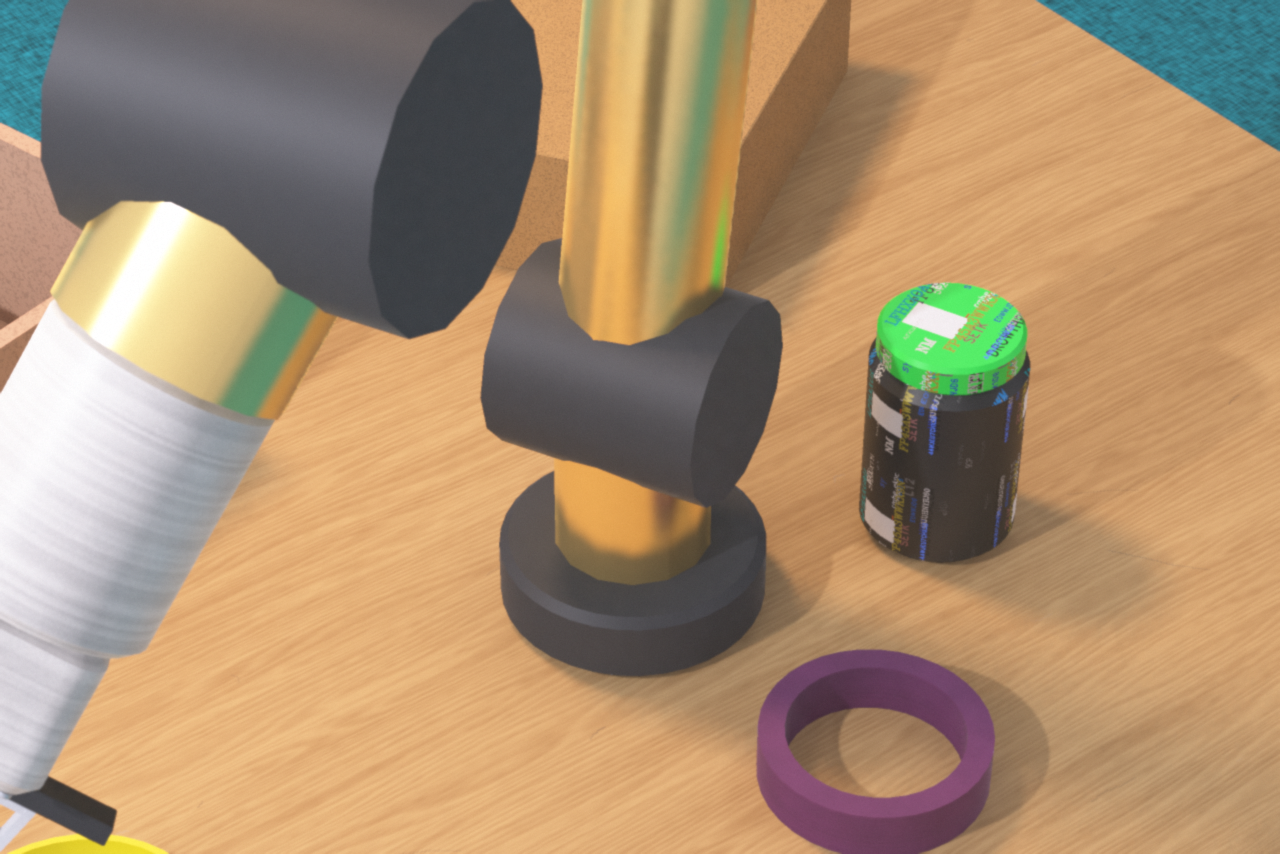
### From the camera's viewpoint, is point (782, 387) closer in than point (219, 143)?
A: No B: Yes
A: No

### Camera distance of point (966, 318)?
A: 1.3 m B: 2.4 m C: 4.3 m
A: 1.3 m

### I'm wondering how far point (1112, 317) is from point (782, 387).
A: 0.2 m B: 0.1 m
A: 0.2 m

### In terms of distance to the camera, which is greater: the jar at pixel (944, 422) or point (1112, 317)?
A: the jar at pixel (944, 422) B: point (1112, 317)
B: point (1112, 317)

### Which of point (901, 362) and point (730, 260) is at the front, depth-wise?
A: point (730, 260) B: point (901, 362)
B: point (901, 362)

